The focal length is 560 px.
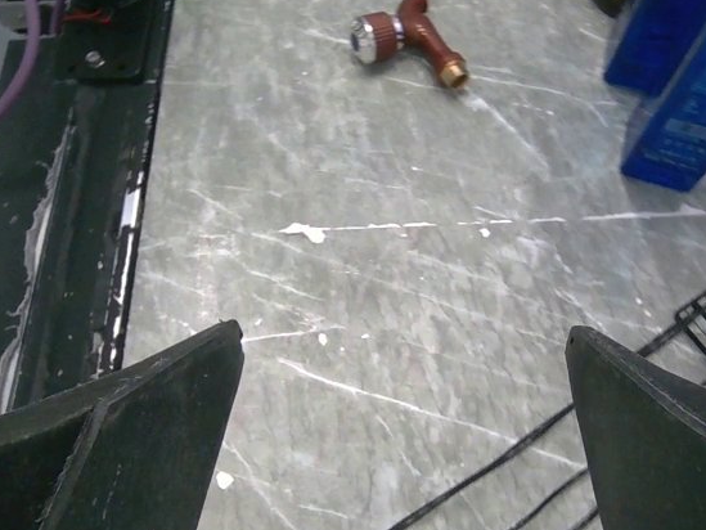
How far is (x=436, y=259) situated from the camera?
1.330 ft

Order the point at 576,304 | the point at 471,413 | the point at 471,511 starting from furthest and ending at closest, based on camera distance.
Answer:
the point at 576,304 > the point at 471,413 > the point at 471,511

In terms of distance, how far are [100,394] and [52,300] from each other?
1.162ft

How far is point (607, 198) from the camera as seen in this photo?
1.363 ft

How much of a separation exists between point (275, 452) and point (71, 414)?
0.288 metres

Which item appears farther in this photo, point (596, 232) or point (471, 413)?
point (596, 232)

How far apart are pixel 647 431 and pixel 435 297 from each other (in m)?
0.304

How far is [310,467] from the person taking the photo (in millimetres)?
355

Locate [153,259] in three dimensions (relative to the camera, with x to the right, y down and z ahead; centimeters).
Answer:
(-14.2, -0.4, 42.3)

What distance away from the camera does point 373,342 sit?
0.385 metres

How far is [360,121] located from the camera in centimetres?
45.9

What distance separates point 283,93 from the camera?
476mm

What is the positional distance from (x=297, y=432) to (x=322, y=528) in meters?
0.059

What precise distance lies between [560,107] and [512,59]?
0.063m

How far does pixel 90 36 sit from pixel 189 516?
0.487 meters

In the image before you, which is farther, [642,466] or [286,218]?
[286,218]

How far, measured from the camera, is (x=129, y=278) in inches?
16.45

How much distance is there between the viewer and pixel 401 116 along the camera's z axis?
459 millimetres

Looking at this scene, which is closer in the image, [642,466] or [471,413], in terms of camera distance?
[642,466]

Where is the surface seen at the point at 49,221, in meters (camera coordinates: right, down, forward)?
(-0.220, -0.031, 0.437)

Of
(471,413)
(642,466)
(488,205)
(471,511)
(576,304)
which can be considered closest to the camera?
(642,466)

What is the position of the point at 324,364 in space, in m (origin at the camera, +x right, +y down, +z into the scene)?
(-0.018, 0.067, 0.381)

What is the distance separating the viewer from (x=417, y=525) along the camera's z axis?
1.102ft
